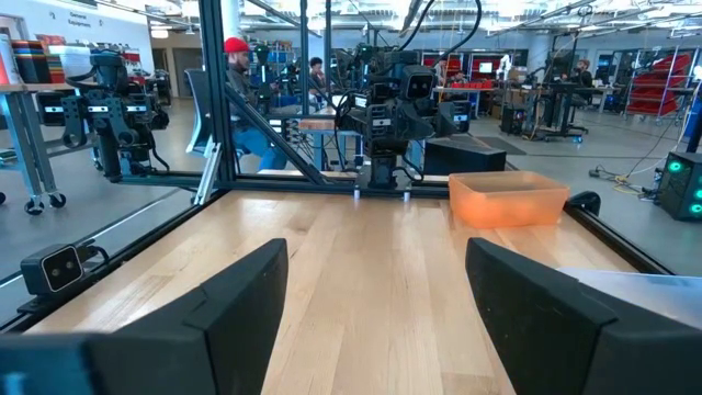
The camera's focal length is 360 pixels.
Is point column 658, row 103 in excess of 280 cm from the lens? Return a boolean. true
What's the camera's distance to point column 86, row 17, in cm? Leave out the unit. 340.0
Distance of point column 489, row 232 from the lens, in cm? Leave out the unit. 60.8
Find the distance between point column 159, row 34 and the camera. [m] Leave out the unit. 3.967
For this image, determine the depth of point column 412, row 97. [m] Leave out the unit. 0.613
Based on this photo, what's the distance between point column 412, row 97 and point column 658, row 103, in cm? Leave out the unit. 544.8
